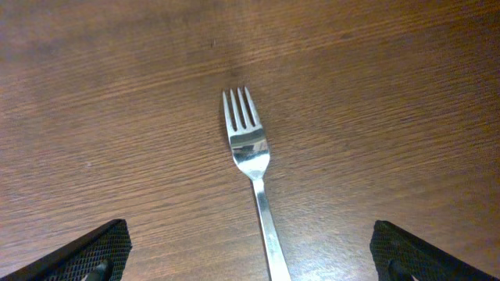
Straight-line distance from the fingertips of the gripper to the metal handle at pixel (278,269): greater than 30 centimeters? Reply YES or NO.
NO
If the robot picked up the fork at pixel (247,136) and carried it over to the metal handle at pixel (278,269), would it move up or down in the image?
down
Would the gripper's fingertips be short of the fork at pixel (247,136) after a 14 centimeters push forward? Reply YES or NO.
NO
